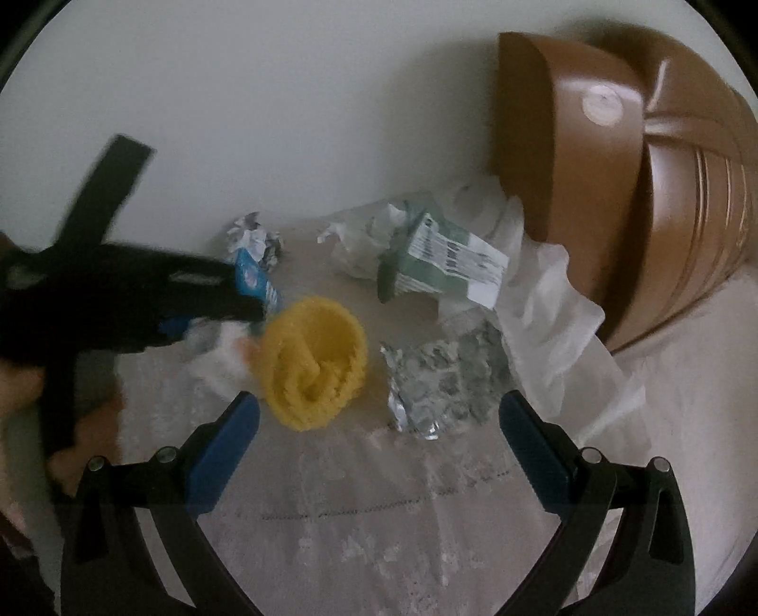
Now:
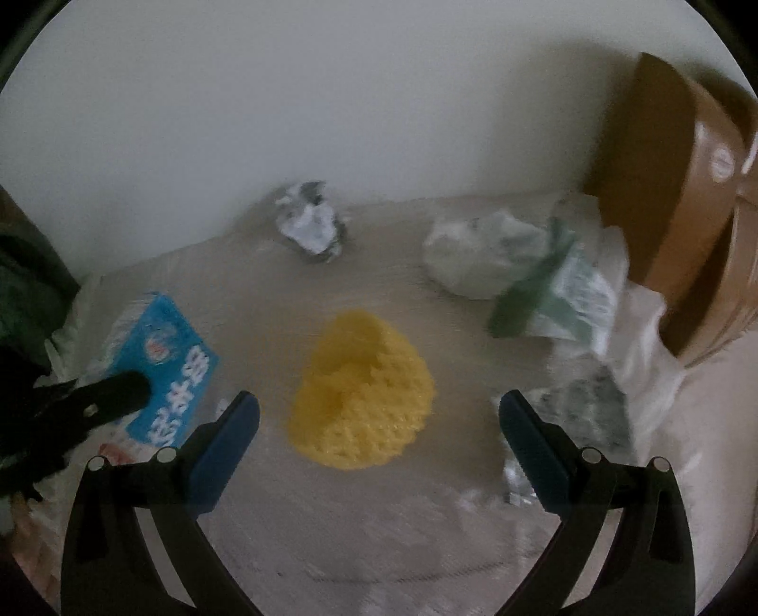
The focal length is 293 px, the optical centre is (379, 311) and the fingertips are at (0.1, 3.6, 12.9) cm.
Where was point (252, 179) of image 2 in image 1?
[210, 218]
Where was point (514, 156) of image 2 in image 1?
[413, 159]
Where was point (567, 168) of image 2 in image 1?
[466, 156]
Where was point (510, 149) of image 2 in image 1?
[408, 154]
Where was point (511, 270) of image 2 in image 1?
[390, 248]
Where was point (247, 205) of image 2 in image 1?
[207, 239]
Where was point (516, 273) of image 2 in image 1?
[387, 249]
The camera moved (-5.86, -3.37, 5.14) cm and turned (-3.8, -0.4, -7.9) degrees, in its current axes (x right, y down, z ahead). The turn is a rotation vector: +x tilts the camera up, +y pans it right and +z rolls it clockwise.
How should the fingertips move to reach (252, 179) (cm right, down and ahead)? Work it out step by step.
Same point in image 1: (210, 218)
Lens distortion: too large to triangulate
Depth by eye ~ 21.7 cm
Right of the camera ~ -10.9 cm
Down from the camera ~ -11.3 cm
From the fingertips = (right, down, depth) - fingertips = (-10.9, -11.3, 21.7) - (0.1, 3.6, 12.9) = (-11.0, -14.9, 8.8) cm
Is that point where the fingertips would close? no
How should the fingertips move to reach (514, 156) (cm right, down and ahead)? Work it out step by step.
Same point in image 1: (413, 159)
Lens distortion: too large to triangulate
Depth by eye ~ 20.6 cm
Right of the camera ~ 11.7 cm
Down from the camera ~ -13.4 cm
From the fingertips = (right, down, depth) - fingertips = (11.7, -13.4, 20.6) - (0.1, 3.6, 12.9) = (11.6, -17.0, 7.7) cm
Is that point where the fingertips would close? no
